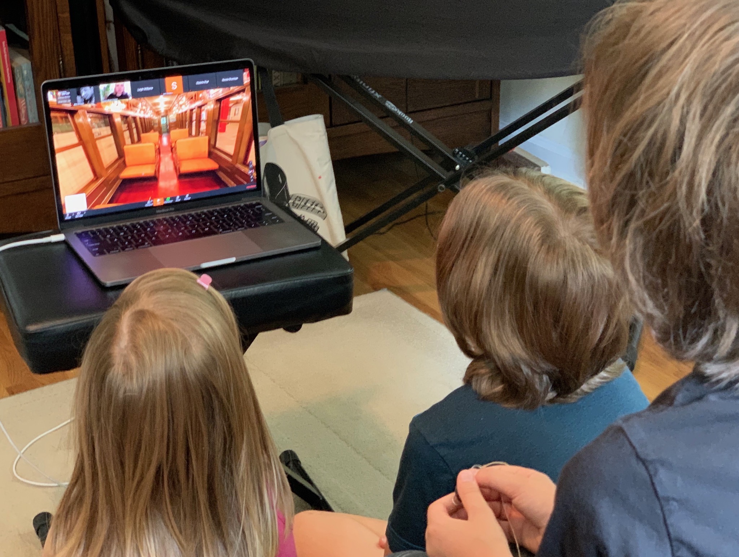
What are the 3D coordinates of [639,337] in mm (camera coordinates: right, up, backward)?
(590, -130, -1660)

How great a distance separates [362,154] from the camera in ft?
9.09

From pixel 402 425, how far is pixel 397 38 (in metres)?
0.88

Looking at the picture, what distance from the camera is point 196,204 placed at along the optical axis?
1350 mm

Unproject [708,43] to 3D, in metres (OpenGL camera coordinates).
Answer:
(0.17, 0.12, -0.38)

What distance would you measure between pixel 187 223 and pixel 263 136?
77 centimetres

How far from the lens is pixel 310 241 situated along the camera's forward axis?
4.03ft

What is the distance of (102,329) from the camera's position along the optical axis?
89cm

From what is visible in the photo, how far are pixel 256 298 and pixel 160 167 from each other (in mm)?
351

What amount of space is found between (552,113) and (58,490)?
1328mm

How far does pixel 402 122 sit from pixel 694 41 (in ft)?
5.08

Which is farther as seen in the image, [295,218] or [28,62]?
[28,62]

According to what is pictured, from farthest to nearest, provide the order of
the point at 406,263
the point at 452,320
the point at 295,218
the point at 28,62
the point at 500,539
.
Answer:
the point at 406,263
the point at 28,62
the point at 295,218
the point at 452,320
the point at 500,539

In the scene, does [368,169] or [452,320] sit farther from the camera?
[368,169]

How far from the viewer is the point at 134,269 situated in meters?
1.13

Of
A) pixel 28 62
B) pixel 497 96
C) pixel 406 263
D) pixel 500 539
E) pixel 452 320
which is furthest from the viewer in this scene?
pixel 497 96

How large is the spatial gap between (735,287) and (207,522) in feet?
2.21

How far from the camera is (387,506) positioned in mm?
1486

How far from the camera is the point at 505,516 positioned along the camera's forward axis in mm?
756

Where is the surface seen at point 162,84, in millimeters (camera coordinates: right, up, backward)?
(-350, 329, -1284)

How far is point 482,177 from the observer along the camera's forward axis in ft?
3.32

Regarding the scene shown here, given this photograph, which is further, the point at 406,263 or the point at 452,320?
the point at 406,263

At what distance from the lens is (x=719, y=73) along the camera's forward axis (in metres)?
0.38
